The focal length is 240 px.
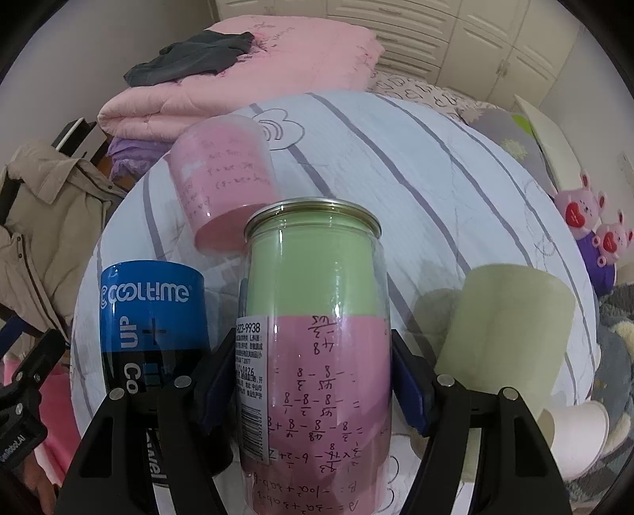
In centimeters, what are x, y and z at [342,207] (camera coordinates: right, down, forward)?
(1.1, -2.5, 9.1)

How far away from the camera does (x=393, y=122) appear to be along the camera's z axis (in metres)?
0.193

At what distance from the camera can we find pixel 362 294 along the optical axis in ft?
0.282

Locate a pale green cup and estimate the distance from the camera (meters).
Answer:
[503, 329], 0.081 meters

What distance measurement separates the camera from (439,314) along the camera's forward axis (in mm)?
140

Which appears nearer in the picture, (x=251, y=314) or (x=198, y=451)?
(x=198, y=451)

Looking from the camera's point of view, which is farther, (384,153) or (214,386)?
(384,153)

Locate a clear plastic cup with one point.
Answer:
(317, 337)

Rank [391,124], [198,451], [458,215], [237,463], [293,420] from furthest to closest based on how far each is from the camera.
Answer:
1. [391,124]
2. [458,215]
3. [237,463]
4. [293,420]
5. [198,451]

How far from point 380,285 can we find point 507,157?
25.6cm

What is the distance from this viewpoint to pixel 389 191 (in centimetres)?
16.8

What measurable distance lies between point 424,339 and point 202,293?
13.3 cm

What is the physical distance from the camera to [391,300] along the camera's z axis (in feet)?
0.474

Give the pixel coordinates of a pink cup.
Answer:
[222, 185]

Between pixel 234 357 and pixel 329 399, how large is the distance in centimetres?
4.4

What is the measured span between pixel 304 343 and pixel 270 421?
1.22 inches

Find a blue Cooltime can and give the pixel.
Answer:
(151, 317)

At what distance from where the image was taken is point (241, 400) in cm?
8.2

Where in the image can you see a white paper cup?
(579, 440)

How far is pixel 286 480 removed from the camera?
0.064 m

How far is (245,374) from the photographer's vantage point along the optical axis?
3.22 inches

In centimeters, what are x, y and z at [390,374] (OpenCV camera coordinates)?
(3.1, 4.1, 8.8)
